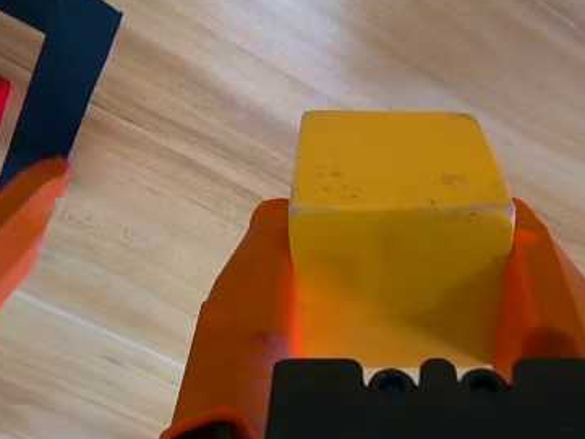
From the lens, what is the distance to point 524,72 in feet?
0.625

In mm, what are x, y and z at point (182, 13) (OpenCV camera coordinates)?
(-34, -64, 200)

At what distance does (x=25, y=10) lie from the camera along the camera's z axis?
0.683ft

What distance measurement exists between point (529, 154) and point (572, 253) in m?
0.045

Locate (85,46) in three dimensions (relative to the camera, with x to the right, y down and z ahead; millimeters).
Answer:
(-67, -56, 211)

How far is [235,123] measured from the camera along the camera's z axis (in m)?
0.217

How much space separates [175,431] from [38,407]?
0.244 m

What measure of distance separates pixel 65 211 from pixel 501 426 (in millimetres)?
208

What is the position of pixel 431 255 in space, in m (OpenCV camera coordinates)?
(0.026, 0.007, 0.117)

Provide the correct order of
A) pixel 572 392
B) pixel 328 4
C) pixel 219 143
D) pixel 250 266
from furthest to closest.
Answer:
pixel 219 143 > pixel 328 4 > pixel 250 266 > pixel 572 392

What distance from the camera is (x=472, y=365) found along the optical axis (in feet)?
0.434

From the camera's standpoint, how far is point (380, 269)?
4.70 inches

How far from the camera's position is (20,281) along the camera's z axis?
0.701 ft

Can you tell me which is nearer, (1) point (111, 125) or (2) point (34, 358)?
(1) point (111, 125)

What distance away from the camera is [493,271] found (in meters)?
0.118

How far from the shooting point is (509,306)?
0.116 metres

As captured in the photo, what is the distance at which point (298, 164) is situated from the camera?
12.5cm

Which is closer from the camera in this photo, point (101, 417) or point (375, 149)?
point (375, 149)

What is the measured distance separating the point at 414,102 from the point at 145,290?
132 millimetres

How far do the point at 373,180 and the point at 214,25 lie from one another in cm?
10.5

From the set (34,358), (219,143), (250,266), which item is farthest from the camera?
(34,358)

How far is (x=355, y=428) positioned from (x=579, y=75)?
0.513ft

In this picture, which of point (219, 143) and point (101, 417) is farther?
point (101, 417)
